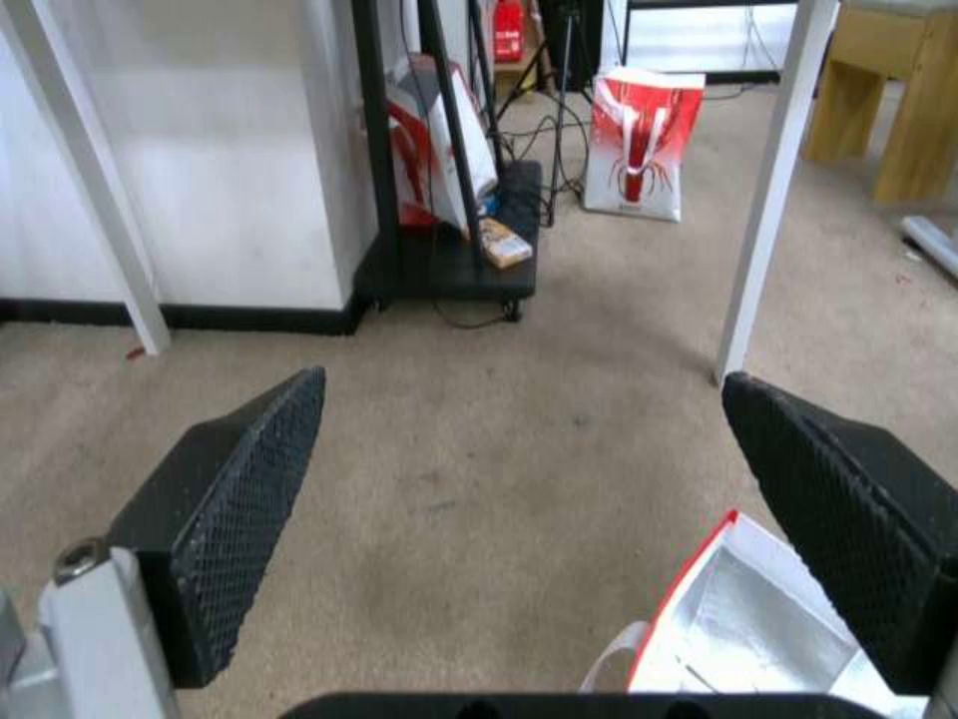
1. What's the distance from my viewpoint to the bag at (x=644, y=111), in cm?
roughly 135.6 centimetres
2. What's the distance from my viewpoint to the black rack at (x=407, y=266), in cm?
roughly 114.8 centimetres
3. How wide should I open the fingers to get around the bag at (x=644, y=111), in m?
roughly 0.260 metres
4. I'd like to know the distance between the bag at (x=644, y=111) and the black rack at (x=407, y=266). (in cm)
roughly 75.0 centimetres
